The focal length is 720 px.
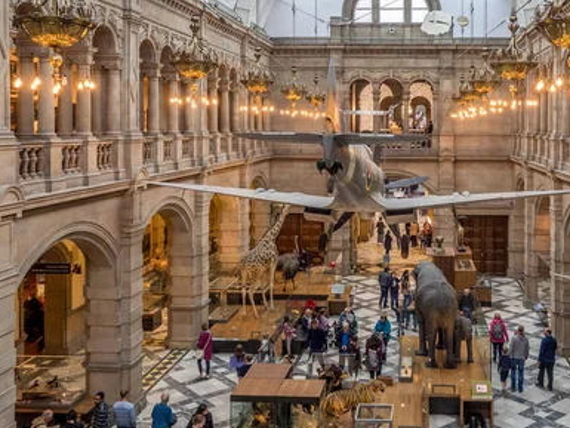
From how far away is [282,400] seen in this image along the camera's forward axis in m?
12.8

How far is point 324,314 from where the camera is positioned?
869 inches

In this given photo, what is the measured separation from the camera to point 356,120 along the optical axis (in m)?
36.5

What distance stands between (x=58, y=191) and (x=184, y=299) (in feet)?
29.3

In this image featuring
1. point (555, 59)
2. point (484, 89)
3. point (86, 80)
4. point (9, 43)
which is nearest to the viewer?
point (9, 43)

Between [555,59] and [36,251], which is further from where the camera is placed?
[555,59]

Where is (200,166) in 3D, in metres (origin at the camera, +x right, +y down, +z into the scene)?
(-2.62, -1.47, 22.42)

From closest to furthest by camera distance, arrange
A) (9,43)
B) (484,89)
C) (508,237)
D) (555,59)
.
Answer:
(9,43), (484,89), (555,59), (508,237)

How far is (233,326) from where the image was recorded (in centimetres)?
2279

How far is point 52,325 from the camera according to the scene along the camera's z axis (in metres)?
21.3

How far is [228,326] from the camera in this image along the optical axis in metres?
22.7

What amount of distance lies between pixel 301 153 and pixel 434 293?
16.5m

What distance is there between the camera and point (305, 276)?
2960 cm

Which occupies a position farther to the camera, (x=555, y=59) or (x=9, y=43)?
(x=555, y=59)

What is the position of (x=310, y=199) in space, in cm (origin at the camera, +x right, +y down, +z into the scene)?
(47, -28, 1337)

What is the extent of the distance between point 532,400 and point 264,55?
1967cm

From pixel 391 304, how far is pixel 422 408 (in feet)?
37.9

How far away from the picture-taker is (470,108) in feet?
88.7

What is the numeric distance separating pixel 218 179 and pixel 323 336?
7.26 meters

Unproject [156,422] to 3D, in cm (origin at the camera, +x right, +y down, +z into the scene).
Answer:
(-249, 403, 1407)

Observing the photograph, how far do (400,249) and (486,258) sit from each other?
5887 mm

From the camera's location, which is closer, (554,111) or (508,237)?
(554,111)

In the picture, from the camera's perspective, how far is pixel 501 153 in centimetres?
3282
